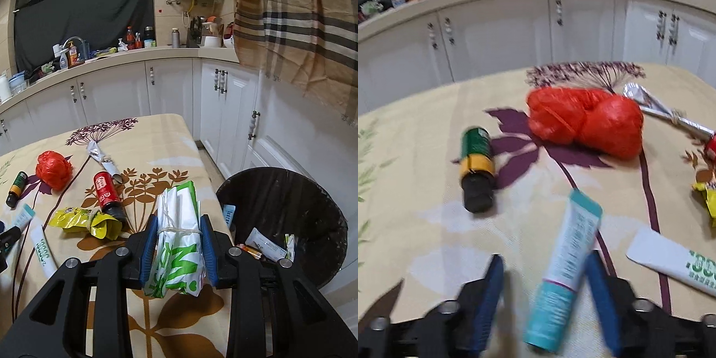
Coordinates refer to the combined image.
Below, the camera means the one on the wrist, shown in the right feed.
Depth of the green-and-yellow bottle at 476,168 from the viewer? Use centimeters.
15.2 cm
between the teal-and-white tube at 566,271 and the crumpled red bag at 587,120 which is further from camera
The crumpled red bag
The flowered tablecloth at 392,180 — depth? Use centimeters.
18.3 cm
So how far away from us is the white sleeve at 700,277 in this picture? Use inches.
4.1 in
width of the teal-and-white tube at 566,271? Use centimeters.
1.8 cm
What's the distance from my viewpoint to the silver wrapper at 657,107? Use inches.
8.2 in
